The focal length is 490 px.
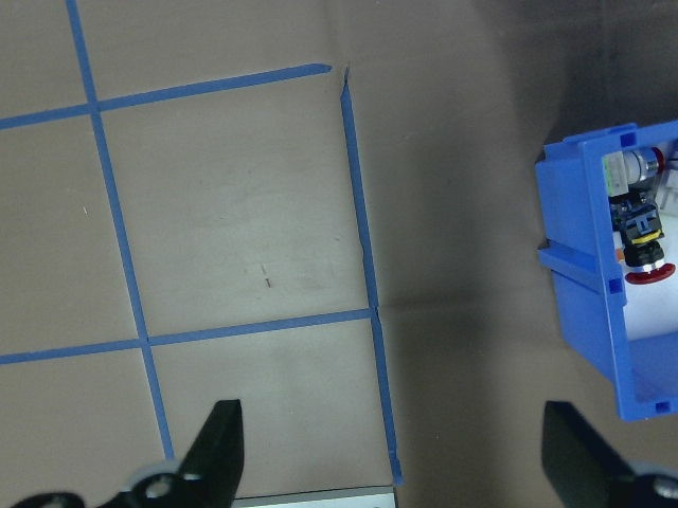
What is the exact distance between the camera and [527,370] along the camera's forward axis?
48.7 centimetres

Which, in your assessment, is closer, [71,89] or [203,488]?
[203,488]

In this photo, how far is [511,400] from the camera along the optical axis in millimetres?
493

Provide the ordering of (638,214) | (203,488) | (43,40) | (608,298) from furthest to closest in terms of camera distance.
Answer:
(43,40), (638,214), (608,298), (203,488)

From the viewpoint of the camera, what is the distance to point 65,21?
0.45 m

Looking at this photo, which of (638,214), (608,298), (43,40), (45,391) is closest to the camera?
(608,298)

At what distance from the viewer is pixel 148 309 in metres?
0.50

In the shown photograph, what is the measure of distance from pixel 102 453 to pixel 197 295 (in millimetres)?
210

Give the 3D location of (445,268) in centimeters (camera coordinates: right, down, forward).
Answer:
(9.9, 1.3, 47.4)

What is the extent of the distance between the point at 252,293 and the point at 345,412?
155mm

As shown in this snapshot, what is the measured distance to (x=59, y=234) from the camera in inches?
19.25

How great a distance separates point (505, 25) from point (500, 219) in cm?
17.3

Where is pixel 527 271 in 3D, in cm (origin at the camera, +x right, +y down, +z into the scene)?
(17.6, 1.6, 47.1)

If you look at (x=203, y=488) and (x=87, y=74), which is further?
(x=87, y=74)

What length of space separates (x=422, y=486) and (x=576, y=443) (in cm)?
44.4

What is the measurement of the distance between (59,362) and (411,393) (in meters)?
0.37

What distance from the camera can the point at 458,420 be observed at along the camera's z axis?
500 mm

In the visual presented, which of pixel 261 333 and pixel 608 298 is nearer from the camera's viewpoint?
pixel 608 298

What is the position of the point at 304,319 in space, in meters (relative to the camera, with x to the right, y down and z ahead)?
(-0.039, 0.065, 0.490)

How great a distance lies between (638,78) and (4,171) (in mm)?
603

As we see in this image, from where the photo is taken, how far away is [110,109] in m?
0.47

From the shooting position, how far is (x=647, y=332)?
0.46 meters

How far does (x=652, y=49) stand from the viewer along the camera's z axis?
0.43 metres
